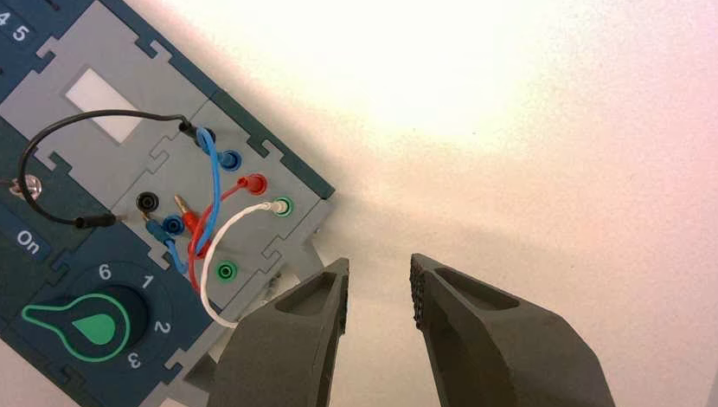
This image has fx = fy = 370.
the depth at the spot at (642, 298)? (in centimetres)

It's 33.8 cm away.

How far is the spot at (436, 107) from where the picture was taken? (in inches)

13.2 in, roughly.

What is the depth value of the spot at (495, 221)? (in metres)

Depth: 0.336 m.

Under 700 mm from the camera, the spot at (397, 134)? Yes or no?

yes

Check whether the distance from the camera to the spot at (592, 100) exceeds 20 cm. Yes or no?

yes

